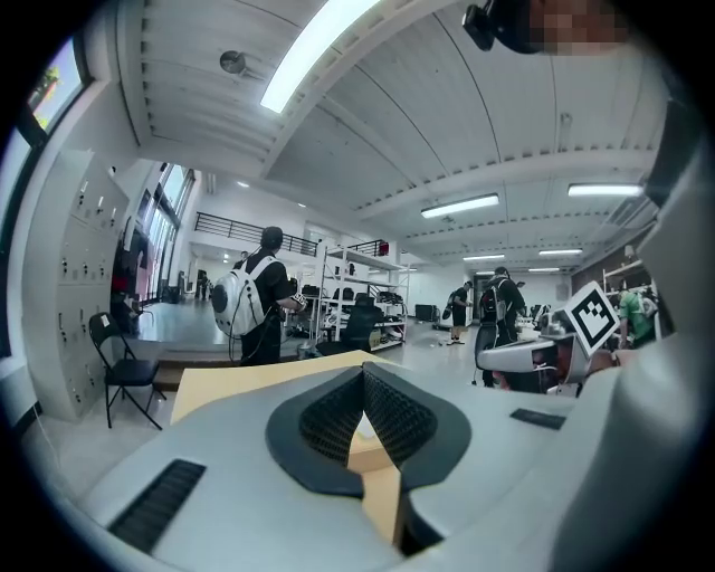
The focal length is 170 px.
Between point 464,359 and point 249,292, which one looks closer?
point 249,292

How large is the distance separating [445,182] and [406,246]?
2.448 meters

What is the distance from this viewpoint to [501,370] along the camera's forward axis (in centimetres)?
16.2

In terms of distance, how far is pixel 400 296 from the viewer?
3.561 meters

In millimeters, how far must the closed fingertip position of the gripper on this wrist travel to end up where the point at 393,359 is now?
3070

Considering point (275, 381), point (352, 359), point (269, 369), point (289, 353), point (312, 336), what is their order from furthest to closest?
1. point (312, 336)
2. point (289, 353)
3. point (352, 359)
4. point (269, 369)
5. point (275, 381)

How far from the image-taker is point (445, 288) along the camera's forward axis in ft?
17.031

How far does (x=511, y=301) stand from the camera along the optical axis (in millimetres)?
1525

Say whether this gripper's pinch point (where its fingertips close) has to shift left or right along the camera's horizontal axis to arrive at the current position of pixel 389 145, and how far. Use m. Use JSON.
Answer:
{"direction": "right", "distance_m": 0.339}

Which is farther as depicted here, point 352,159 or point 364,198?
point 364,198

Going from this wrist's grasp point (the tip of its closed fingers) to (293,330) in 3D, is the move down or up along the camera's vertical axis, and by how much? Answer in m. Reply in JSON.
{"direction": "down", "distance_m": 0.747}

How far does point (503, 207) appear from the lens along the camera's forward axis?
7.520 ft

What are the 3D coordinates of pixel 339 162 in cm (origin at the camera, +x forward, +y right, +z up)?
(193.8, -26.1, 160.2)

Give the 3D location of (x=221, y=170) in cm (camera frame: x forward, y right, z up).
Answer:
(158.8, -178.6, 148.4)

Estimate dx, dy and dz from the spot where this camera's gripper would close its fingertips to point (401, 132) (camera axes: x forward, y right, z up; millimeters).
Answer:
(1276, 438, 1640)

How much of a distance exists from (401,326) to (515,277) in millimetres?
4848

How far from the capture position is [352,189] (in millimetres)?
2540

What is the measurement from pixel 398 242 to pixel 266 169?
3.370m

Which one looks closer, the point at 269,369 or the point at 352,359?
the point at 269,369

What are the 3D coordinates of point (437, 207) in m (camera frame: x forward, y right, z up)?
(2.232, 1.154, 1.131)

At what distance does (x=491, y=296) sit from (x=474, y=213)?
195.6cm

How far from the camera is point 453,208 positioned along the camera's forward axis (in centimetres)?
211.5

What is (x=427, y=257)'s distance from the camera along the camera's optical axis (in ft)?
16.088

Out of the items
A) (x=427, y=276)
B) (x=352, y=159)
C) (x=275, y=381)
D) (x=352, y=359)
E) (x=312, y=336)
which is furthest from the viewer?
(x=427, y=276)

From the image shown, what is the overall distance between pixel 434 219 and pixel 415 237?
3.327ft

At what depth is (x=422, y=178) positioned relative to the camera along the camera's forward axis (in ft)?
6.814

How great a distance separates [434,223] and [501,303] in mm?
2424
